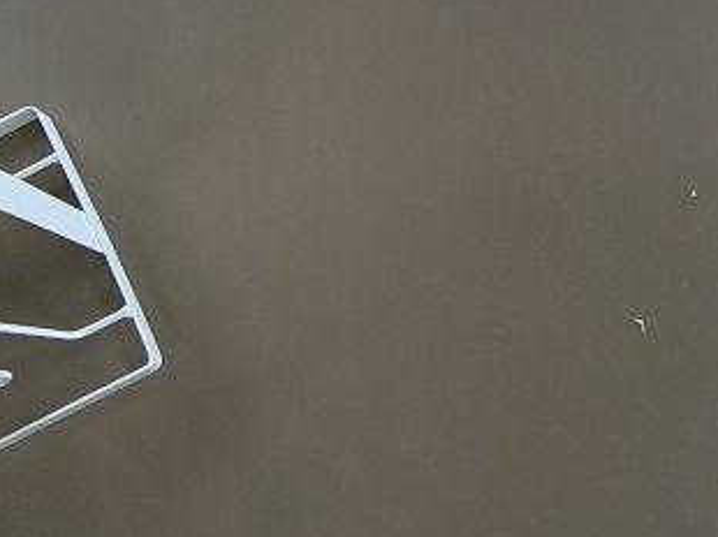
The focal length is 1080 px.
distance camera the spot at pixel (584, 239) 471 mm.
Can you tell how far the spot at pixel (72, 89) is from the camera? 502 mm.
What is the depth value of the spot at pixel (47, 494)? 479 mm.
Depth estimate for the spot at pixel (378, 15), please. 493 mm.
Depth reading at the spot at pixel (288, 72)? 493 mm.
